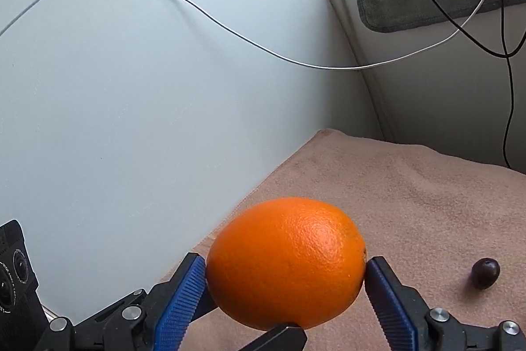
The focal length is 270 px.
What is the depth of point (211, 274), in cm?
10.9
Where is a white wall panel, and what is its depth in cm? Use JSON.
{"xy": [103, 108], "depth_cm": 23.7}
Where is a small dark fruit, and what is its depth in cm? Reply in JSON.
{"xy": [486, 272], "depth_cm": 14.5}
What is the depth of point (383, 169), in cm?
30.0
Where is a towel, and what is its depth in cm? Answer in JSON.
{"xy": [413, 219], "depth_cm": 23.3}
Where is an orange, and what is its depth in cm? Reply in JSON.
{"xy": [287, 263], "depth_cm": 9.7}
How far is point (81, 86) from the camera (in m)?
0.21
